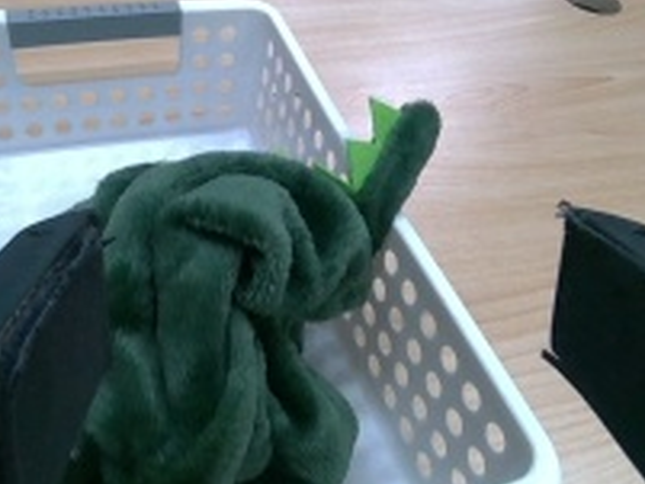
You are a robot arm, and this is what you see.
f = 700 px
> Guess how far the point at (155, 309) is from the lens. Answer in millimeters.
Approximately 192 millimeters.
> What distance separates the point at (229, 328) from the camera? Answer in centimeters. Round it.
19 centimeters.
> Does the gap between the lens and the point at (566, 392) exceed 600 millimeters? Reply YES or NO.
NO
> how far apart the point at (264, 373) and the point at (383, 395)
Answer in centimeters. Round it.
About 8 centimeters.
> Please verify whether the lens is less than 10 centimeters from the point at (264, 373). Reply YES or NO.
NO
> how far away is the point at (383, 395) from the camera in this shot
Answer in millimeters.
I'd estimate 271 millimeters.
